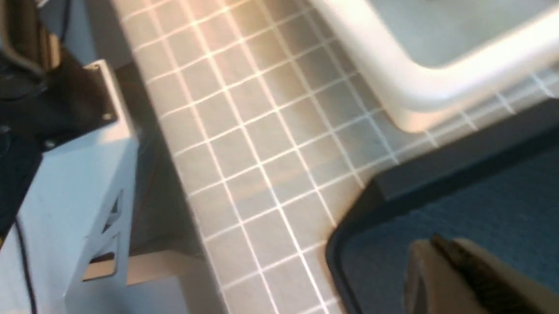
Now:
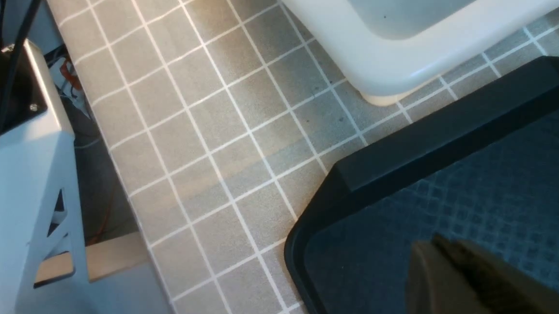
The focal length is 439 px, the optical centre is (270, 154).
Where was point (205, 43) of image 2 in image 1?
[260, 73]
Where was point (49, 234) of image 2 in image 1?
[103, 232]
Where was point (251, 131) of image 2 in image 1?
[297, 147]
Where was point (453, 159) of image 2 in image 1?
[473, 180]
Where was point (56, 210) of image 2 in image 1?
[112, 211]
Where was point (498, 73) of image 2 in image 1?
[513, 111]
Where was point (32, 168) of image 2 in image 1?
[99, 170]
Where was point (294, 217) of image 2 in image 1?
[333, 223]
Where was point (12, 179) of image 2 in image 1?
[81, 178]
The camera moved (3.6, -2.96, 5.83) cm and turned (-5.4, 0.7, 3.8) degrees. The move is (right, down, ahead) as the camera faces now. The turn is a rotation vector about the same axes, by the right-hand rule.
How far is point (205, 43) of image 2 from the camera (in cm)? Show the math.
Match in image 1: (260, 73)
Lens distortion: small
With the camera's turn undone = (260, 73) rotated by (5.4, -0.7, -3.8) degrees = (247, 30)
Shift in x = 247 - 205 = 42 px
Pixels from centre = 247 - 270 = -23 px
Depth = (focal length * move right - pixels from centre * move ahead) / shift = (439 * 3.6 - (-23) * 5.83) / 42 = (1580.4 - (-134.09)) / 42 = 1714.49 / 42 = 40.8 cm
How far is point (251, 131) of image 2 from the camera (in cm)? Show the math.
Match in image 1: (297, 147)
Lens distortion: small
With the camera's turn undone = (297, 147) rotated by (5.4, -0.7, -3.8) degrees = (290, 104)
Shift in x = 290 - 251 = 39 px
Pixels from centre = 290 - 270 = 20 px
Depth = (focal length * move right - pixels from centre * move ahead) / shift = (439 * 3.6 - 20 * 5.83) / 39 = (1580.4 - 116.6) / 39 = 1463.8 / 39 = 37.5 cm
